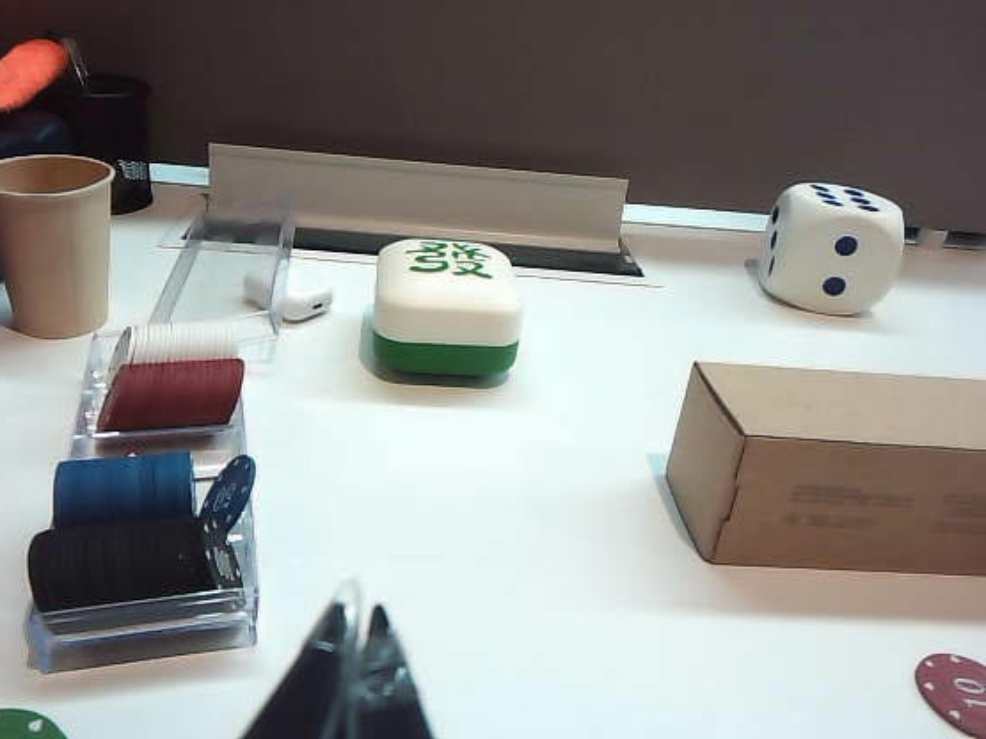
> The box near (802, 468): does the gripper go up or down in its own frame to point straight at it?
down
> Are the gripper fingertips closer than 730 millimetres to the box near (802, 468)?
yes
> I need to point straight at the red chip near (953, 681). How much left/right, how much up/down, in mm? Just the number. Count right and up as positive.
[+206, -192]
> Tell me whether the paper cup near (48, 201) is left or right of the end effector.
left
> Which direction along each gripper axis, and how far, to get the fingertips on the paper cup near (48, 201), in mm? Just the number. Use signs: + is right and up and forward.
[-202, -79, +347]
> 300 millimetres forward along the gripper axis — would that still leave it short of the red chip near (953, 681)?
no
